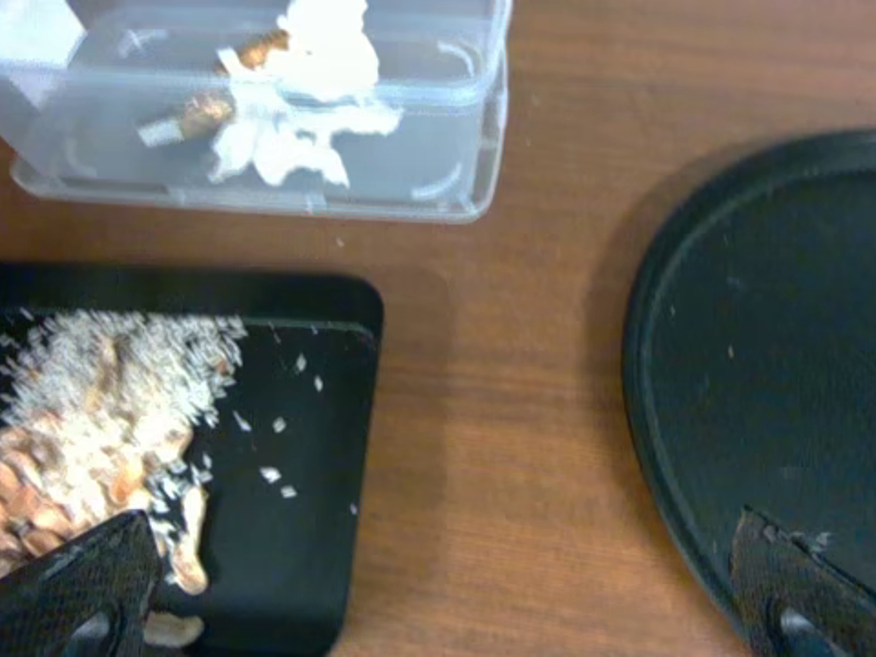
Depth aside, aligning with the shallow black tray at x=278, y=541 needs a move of 83 mm left and 145 mm down.
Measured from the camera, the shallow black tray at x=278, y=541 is 286 mm away.
